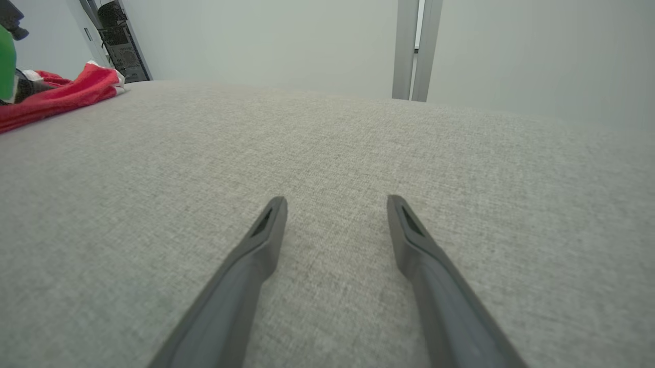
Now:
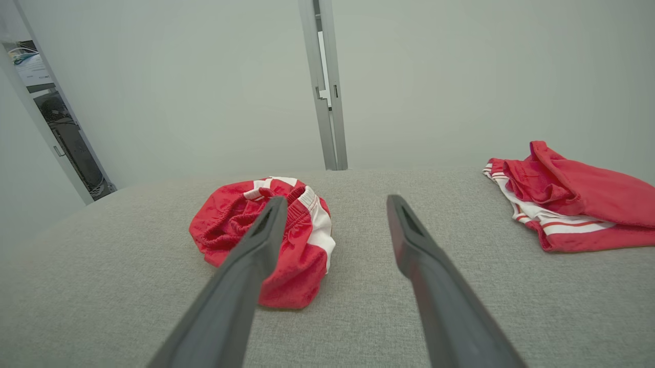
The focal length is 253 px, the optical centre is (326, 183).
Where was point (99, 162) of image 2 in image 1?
[138, 52]
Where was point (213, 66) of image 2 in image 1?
out of view
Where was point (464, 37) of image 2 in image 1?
out of view
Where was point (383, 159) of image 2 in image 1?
[484, 101]
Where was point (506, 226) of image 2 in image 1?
out of view
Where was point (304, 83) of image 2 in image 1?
out of view
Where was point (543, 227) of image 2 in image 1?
out of view
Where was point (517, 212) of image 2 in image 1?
out of view
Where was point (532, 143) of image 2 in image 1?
out of view
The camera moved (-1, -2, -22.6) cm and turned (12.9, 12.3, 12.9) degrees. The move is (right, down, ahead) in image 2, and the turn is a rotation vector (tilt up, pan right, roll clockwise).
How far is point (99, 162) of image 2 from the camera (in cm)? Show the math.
In image 1: (138, 52)
Lens distortion: too large to triangulate
Depth ~ 105.9 cm
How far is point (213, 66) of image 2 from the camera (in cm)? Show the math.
In image 1: out of view, so can't triangulate
Depth ~ 76.9 cm
